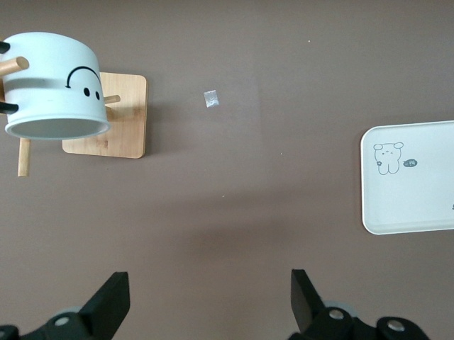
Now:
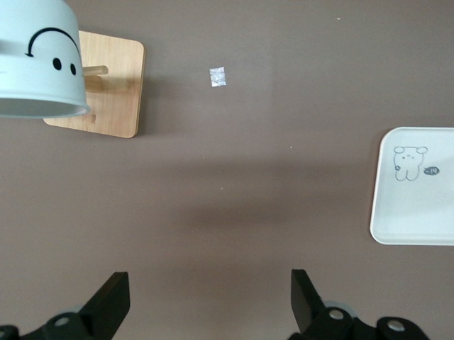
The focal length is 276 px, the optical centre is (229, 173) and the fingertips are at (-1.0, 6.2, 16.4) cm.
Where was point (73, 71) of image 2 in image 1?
[98, 97]
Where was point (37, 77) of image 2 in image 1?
[74, 102]
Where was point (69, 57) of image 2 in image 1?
[94, 87]
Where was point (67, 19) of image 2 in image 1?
[91, 59]
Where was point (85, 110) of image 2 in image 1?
[107, 128]
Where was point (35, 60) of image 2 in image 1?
[71, 90]
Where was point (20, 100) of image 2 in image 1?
[63, 120]
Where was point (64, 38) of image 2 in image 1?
[91, 73]
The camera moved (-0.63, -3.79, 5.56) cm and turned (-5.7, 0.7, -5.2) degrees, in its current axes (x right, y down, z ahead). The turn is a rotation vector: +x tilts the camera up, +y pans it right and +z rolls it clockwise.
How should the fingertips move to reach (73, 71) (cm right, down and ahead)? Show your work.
Match in image 1: (98, 97)
Lens distortion: small
Without the rotation = (98, 97) rotated by (5.7, -0.7, 5.2) degrees = (98, 54)
Shift in x = 98 - 73 = 25 px
Pixels from centre = 98 - 229 = -131 px
Depth = (focal length × move right - pixels from centre × move ahead) / shift = (276 × (-0.63) - (-131) × 5.56) / 25 = (-173.88 - (-728.36)) / 25 = 554.48 / 25 = 22.2 cm
Right of the camera ≈ -12.7 cm
Down from the camera ≈ -8.3 cm
From the fingertips = (right, down, depth) - fingertips = (-12.7, -8.3, 22.2) - (-1.0, 6.2, 16.4) = (-11.7, -14.5, 5.8) cm
Between the fingers? no
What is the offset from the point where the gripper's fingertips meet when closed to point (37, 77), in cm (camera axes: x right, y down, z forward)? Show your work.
Match in image 1: (74, 102)
Lens distortion: small
Without the rotation = (74, 102) rotated by (5.7, -0.7, 5.2) degrees = (73, 57)
Shift in x = 73 - 37 = 36 px
Pixels from centre = 73 - 229 = -156 px
Depth = (focal length × move right - pixels from centre × move ahead) / shift = (276 × (-0.63) - (-156) × 5.56) / 36 = (-173.88 - (-867.36)) / 36 = 693.48 / 36 = 19.3 cm
Right of the camera = (x - centre x) × depth / focal length = (37 - 229) × 19.3 / 276 = -13.4 cm
Down from the camera = (y - centre y) × depth / focal length = (77 - 173) × 19.3 / 276 = -6.7 cm
From the fingertips = (right, down, depth) - fingertips = (-13.4, -6.7, 19.3) - (-1.0, 6.2, 16.4) = (-12.4, -12.9, 2.9) cm
Between the fingers? no
